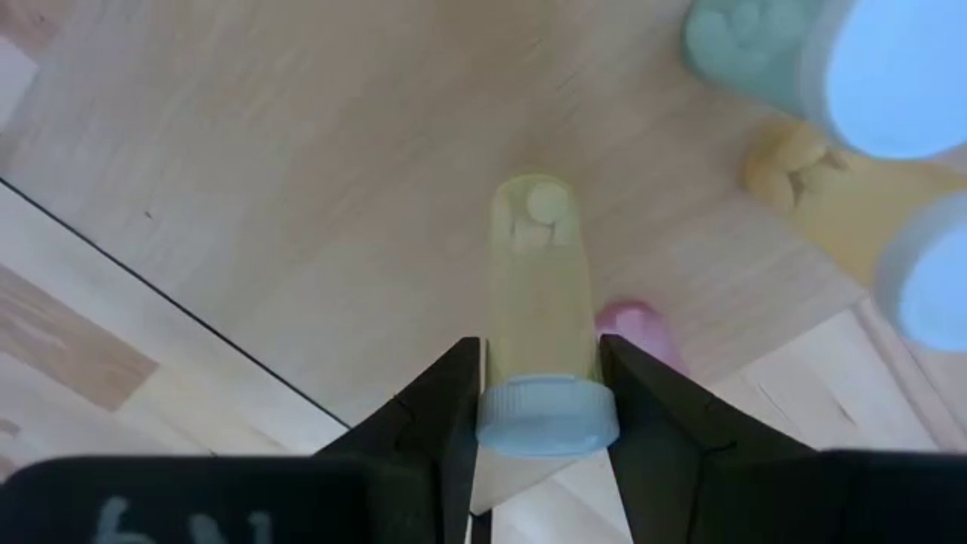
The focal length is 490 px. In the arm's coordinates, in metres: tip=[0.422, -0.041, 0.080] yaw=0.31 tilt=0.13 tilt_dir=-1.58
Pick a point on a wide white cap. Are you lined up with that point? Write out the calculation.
Wide white cap: at (546, 413)
Going straight down, the gripper lands at: (535, 359)
Error right in the image ≈ 0.001 m
Error up in the image ≈ 0.008 m (measured in the arm's xy plane; from this camera angle, the point appears below the landing spot)
Image right, in the arm's axes = (cos(yaw), sin(yaw)) = (cos(0.31), sin(0.31)) = (0.952, 0.305)
Image up, in the arm's axes = (-sin(yaw), cos(yaw)) = (-0.305, 0.952)
Move = error right · image right + error up · image up = 0.001 · (0.952, 0.305) + 0.008 · (-0.305, 0.952) = (-0.001, 0.008) m
Goal = tip + move = (0.422, -0.041) + (-0.001, 0.008) = (0.421, -0.033) m
Length of the move = √((-0.001)² + 0.008²) = 0.008 m
Lined up (within 0.02 m)? 0.008 < 0.02, so yes
